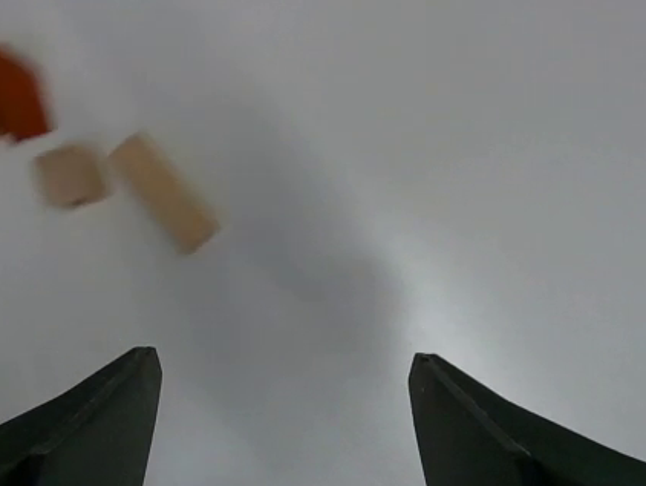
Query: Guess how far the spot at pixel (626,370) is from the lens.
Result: ~34.4 cm
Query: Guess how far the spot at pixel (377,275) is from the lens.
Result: ~35.6 cm
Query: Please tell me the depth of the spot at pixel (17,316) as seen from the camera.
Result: ~36.4 cm
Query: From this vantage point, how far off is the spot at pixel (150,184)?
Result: ~36.6 cm
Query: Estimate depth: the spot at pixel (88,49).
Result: ~37.7 cm
